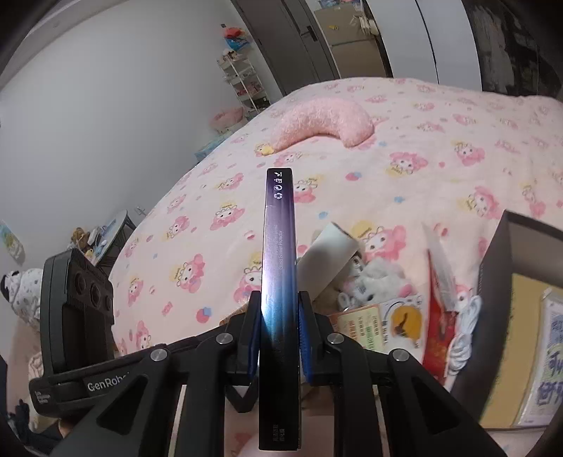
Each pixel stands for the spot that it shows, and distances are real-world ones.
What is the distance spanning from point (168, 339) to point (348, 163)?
1.624 ft

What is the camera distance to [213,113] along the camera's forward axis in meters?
1.81

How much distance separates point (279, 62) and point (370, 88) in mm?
1937

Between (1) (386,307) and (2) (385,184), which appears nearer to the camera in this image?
(1) (386,307)

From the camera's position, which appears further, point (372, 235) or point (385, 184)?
point (385, 184)

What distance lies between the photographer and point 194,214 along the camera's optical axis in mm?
536

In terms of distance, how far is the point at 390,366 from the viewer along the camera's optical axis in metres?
0.06

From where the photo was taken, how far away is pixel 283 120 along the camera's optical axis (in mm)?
596

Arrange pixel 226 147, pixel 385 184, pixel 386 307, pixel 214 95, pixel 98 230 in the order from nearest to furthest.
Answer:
pixel 386 307 < pixel 385 184 < pixel 226 147 < pixel 98 230 < pixel 214 95

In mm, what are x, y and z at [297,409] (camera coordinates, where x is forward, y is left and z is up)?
(74, -8, -74)

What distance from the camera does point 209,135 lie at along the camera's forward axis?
1.86 metres

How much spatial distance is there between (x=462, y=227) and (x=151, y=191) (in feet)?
6.51

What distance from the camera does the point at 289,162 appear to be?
0.53m

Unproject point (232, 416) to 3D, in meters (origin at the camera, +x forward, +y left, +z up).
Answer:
(0.212, 0.061, -0.231)

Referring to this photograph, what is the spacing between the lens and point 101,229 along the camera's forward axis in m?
1.21

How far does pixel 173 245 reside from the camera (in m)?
0.48

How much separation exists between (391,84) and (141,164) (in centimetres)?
183.2
